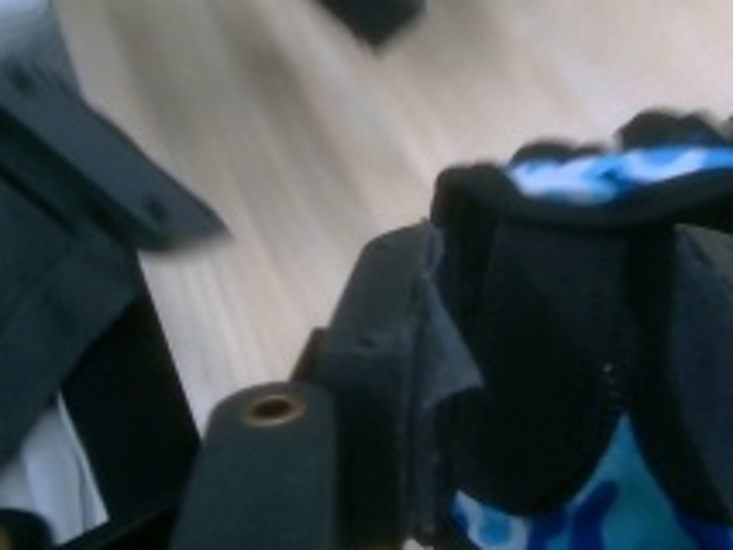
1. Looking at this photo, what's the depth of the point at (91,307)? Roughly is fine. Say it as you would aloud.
twenty-eight centimetres
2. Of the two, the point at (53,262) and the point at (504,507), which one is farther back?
the point at (53,262)
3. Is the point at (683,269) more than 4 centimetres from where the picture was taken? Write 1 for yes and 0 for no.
1
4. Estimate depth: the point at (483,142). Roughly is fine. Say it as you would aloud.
eighteen centimetres
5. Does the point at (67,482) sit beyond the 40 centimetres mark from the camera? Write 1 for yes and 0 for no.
0
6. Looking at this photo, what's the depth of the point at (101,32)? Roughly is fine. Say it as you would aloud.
twenty-three centimetres
